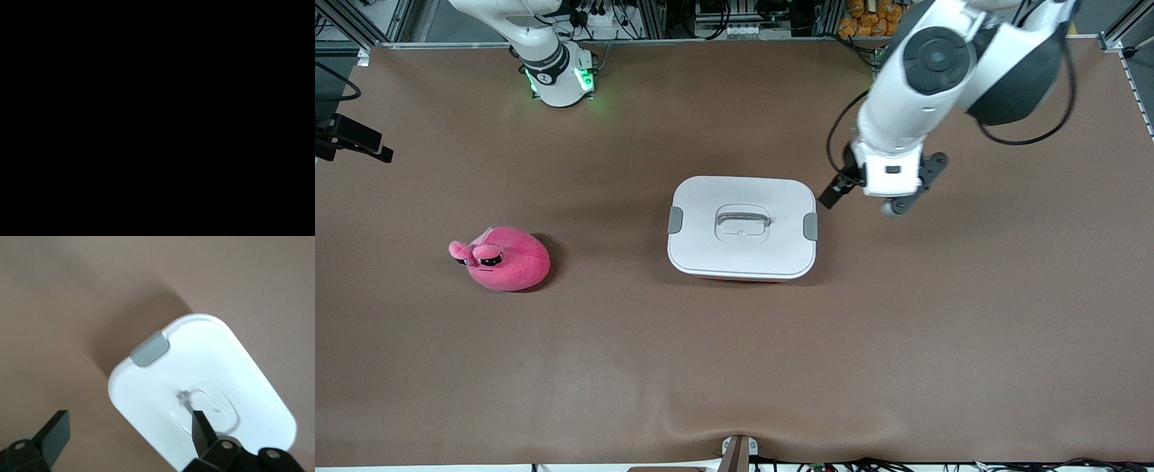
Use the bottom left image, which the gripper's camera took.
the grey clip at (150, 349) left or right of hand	right
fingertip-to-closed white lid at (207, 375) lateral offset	11.6 centimetres right
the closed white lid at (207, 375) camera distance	35.3 centimetres
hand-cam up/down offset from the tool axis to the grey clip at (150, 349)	4.1 centimetres up
